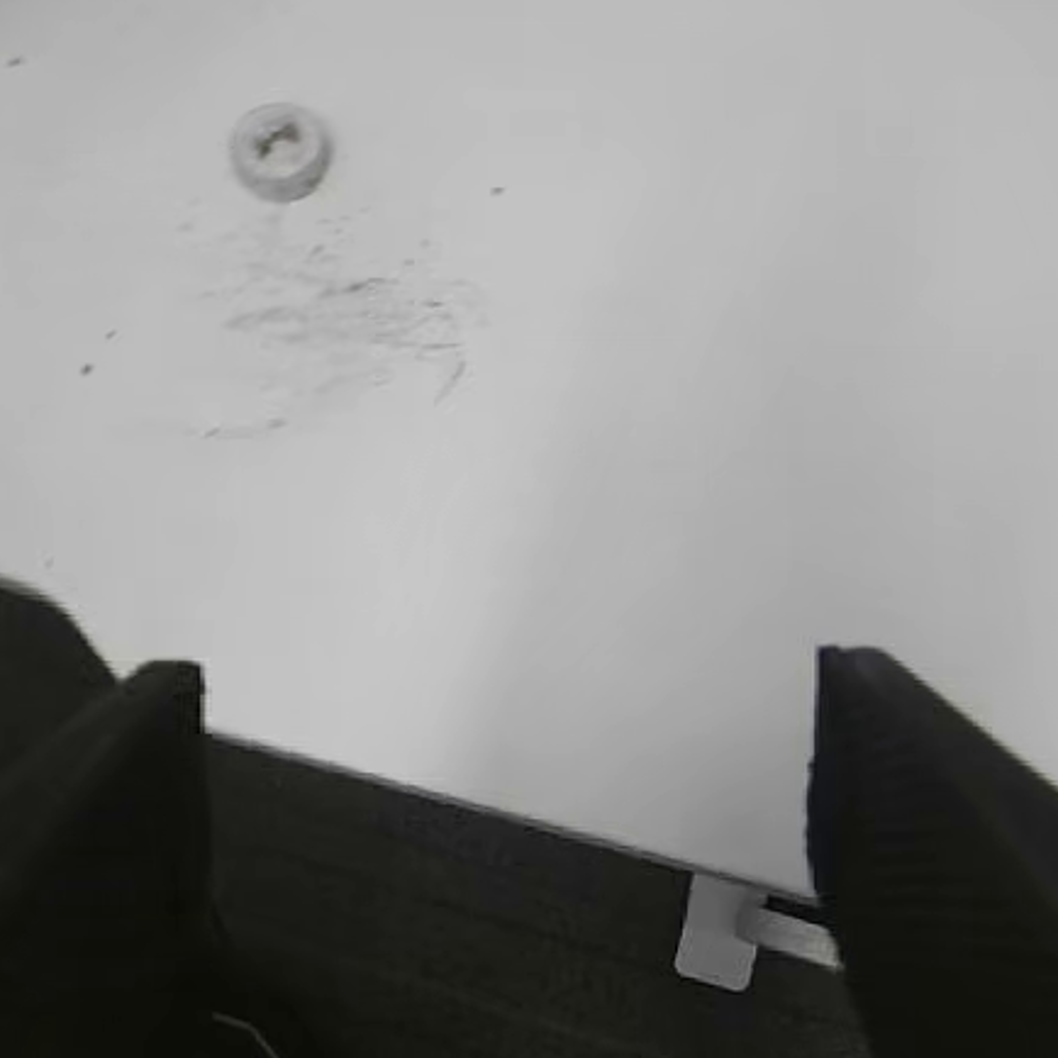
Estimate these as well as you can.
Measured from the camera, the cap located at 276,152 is 37.9 centimeters away.
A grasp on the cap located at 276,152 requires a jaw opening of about 3.1 centimeters.
